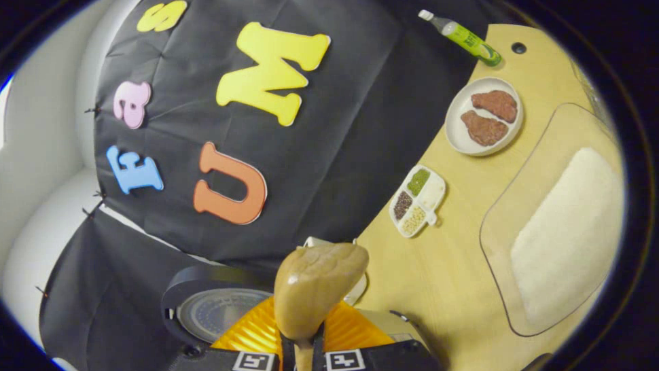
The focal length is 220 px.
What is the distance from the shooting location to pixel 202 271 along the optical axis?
0.630 feet

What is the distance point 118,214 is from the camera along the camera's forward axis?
0.747 meters

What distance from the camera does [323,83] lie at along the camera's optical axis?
0.551 metres

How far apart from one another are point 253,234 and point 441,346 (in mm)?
739

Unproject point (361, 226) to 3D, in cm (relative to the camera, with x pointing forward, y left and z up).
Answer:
(75.8, -11.6, -16.1)

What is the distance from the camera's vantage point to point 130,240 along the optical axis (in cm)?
70.4

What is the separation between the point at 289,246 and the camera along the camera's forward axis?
0.799 m

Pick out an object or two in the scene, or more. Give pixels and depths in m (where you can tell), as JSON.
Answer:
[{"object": "cooker lid", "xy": [215, 309], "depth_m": 0.208}, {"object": "small divided dish", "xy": [418, 202], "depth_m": 0.464}, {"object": "green bottle", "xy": [466, 37]}, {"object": "spoon", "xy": [316, 284], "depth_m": 0.073}]

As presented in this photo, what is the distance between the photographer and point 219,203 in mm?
726

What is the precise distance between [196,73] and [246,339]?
76.7cm

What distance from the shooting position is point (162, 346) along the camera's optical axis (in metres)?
0.445

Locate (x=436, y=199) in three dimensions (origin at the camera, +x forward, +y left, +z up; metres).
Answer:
(0.411, -0.219, -0.027)

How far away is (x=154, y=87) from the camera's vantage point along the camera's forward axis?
1.691 feet

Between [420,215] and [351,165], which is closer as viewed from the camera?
[420,215]

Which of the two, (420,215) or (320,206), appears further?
(320,206)

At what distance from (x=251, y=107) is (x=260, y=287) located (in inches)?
22.25

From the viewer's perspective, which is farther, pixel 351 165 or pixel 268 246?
pixel 268 246

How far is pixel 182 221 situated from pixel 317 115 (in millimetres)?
716
